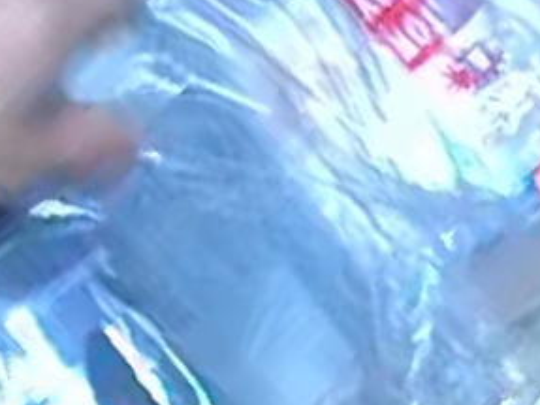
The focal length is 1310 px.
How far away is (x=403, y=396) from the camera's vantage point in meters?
0.48

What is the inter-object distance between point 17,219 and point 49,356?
0.136 feet

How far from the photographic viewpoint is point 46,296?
0.40 metres

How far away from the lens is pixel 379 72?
32.22 inches

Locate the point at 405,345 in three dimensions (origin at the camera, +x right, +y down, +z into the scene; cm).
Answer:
(5.0, 5.3, 48.5)

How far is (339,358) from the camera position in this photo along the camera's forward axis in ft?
1.54

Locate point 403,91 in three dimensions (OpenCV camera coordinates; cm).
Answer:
(8.4, -7.0, 81.7)

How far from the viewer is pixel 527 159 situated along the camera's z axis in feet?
2.64

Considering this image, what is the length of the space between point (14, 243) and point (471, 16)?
49.0 cm

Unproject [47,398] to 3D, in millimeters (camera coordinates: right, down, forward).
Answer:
(-64, 57, 394)

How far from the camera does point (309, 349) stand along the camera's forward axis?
18.14 inches

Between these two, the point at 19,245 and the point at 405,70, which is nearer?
the point at 19,245

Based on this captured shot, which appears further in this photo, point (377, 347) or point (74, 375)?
point (377, 347)

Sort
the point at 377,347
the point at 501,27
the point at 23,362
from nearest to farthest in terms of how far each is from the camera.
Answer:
1. the point at 23,362
2. the point at 377,347
3. the point at 501,27

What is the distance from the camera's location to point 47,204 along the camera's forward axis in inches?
15.70

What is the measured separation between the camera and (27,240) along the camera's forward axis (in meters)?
0.40

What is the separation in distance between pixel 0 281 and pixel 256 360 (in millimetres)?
93

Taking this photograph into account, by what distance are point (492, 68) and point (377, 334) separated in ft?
1.23

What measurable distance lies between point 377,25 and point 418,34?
0.089 feet

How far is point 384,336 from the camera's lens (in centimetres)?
48.2

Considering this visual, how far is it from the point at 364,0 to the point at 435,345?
386 millimetres

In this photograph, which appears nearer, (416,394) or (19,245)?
(19,245)

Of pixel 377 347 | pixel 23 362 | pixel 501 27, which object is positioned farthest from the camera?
pixel 501 27
